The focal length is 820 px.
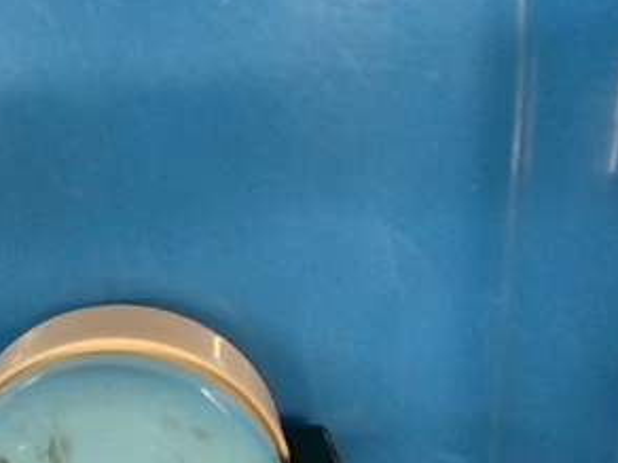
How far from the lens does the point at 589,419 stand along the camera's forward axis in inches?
5.71

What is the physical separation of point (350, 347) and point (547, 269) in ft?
0.123

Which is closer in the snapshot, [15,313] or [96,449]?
[96,449]

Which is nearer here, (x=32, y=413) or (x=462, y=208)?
(x=32, y=413)

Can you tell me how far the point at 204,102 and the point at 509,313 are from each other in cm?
6.8

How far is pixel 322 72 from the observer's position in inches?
5.71

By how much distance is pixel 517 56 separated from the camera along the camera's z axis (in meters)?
0.148

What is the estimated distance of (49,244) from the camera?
0.147 m

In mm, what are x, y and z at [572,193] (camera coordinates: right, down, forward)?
(42, -7, 143)

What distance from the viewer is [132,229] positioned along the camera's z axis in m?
0.149

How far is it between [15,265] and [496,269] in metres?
0.089

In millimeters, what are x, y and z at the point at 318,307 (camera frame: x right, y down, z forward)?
(1, 14, 157)

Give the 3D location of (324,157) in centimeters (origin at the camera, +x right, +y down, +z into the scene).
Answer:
(0.2, -1.3, 14.9)

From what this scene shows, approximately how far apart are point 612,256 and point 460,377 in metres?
0.040

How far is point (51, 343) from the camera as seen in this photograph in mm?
140

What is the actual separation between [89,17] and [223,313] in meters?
0.060

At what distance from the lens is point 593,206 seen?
139mm

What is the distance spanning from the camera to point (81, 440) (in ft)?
0.408

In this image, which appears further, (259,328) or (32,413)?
(259,328)

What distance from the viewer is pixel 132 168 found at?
14.6 cm

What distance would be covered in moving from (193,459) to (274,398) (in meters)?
0.035
